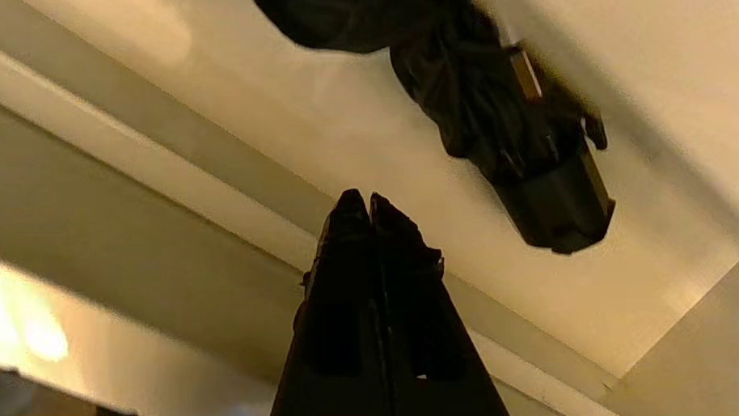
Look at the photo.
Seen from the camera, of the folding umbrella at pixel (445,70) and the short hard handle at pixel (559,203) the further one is the short hard handle.
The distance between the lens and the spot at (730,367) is 28 centimeters.
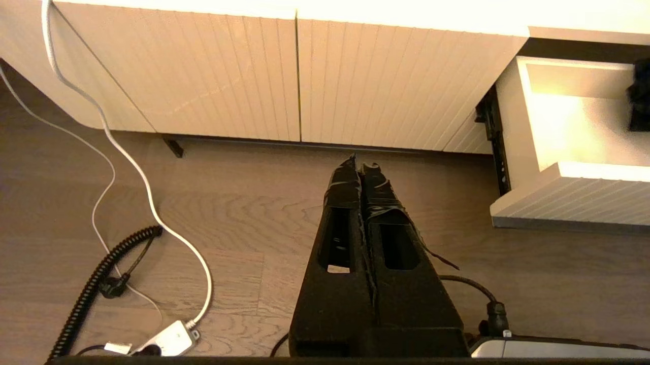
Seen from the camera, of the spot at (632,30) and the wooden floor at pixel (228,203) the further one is the wooden floor at pixel (228,203).
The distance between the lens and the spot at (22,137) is 83 centimeters.
